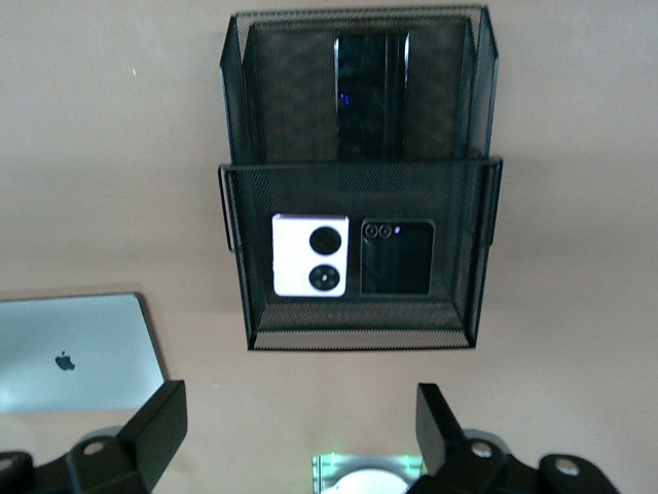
Q: distance camera the surface at column 463, row 302
A: roughly 0.448 m
Q: I need to know which of the surface at column 329, row 24 and the surface at column 221, row 248 is farther from the camera.
A: the surface at column 221, row 248
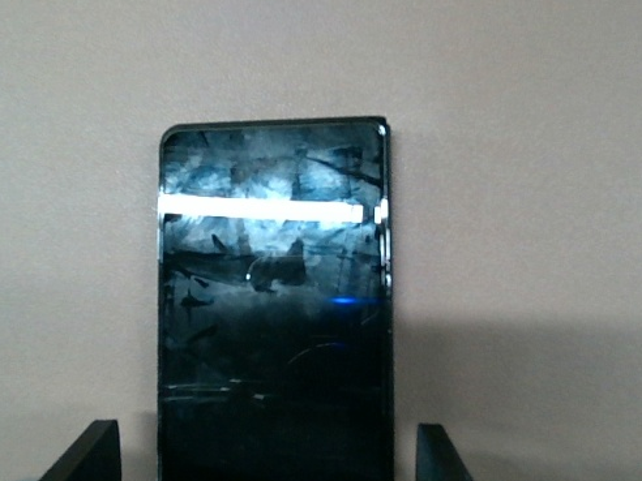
Q: distance camera the surface at column 255, row 37
A: roughly 0.171 m
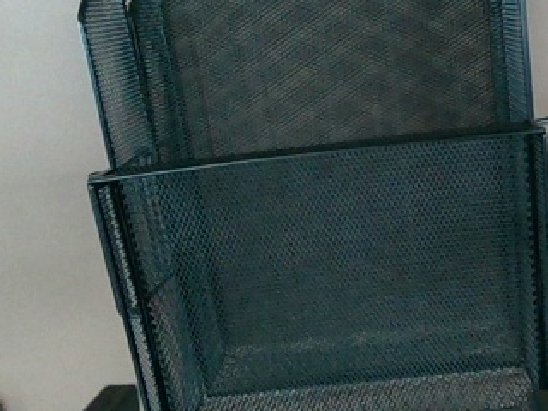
Q: distance camera the surface at column 297, row 365
A: roughly 0.549 m
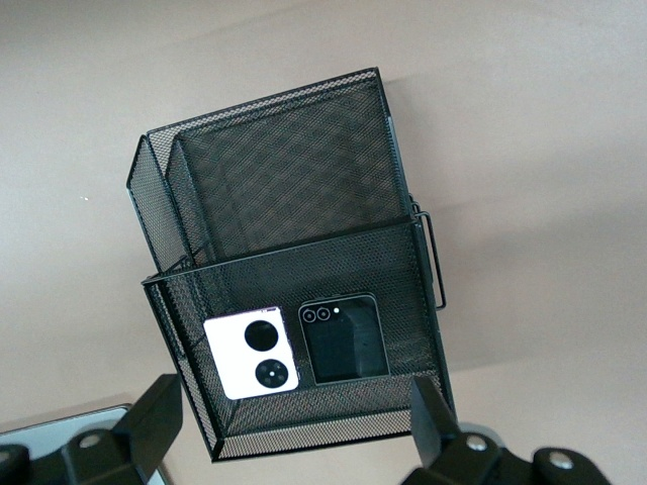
Q: distance camera the surface at column 424, row 180
A: roughly 0.451 m
